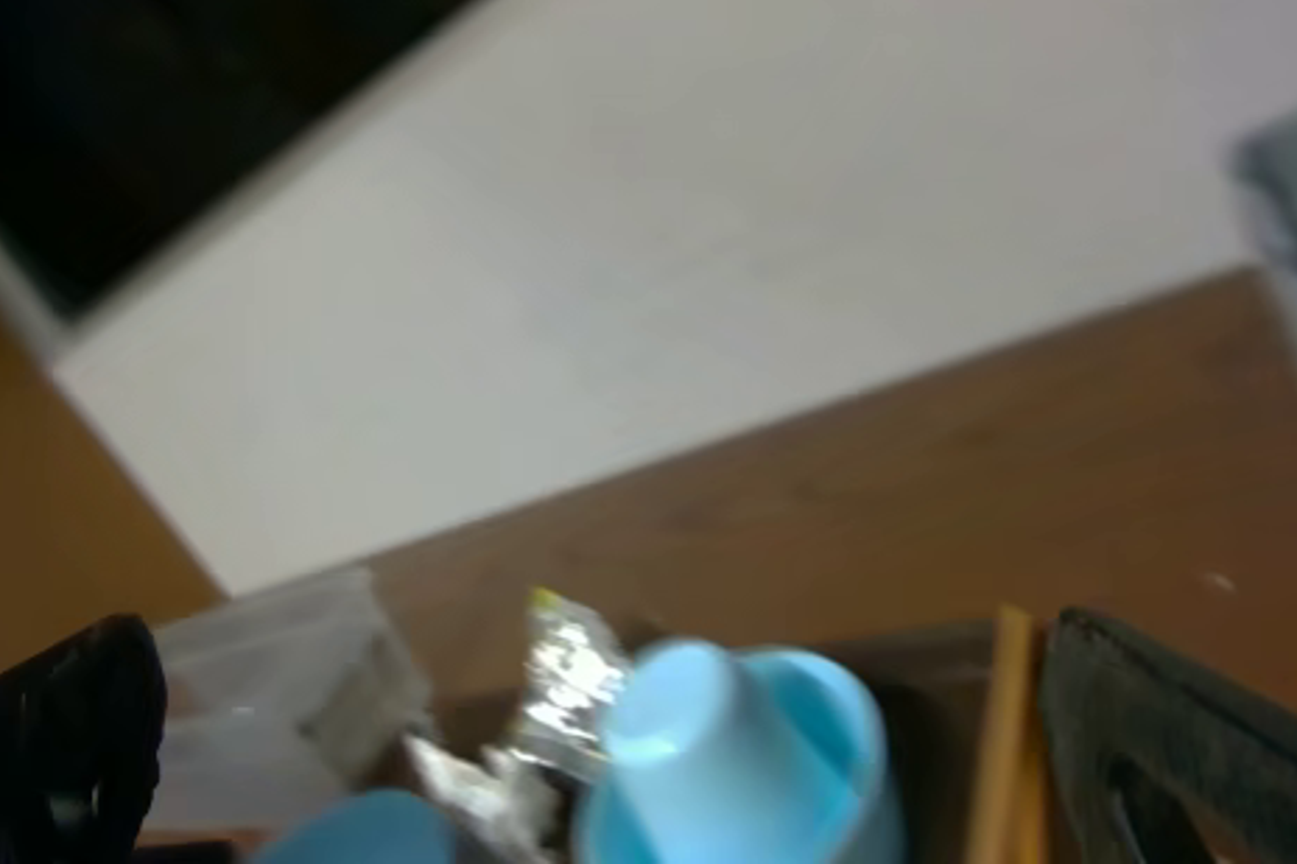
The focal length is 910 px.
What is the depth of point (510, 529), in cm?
78.9
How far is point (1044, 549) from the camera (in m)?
0.413
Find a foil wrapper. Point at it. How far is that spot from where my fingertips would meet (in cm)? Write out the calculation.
Where the fingertips would meet: pixel (579, 690), depth ≈ 9.5 cm
Foil wrapper: pixel (580, 666), depth ≈ 46.8 cm
Forward = object depth - fingertip depth = 46.8 - 9.5 = 37.3 cm
Right of the fingertips ≈ -0.1 cm
Down from the fingertips ≈ 12.5 cm
Total distance = √(forward² + right² + down²) = √(37.3² + (-0.1)² + 12.5²) = 39.3 cm
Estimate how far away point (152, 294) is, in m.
0.928
